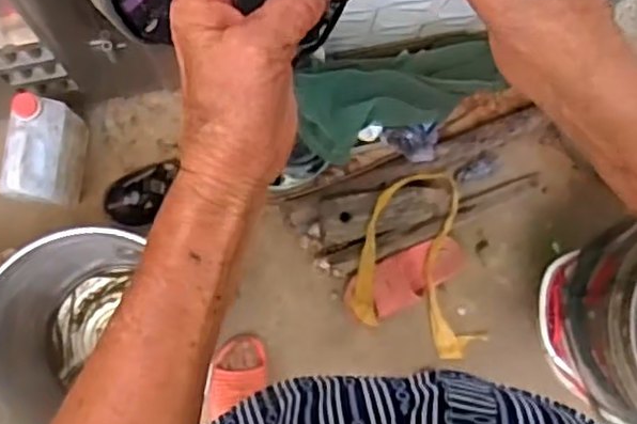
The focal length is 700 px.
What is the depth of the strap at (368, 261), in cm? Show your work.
Endpoints: (439, 172), (440, 359)
True size ≈ 31.9 cm
Size in pixels = √((440 − 439)² + (359 − 172)²) = 187 px
Distance = focal length × true size ÷ size in pixels = 700 × 31.9 ÷ 187 = 119.4 cm
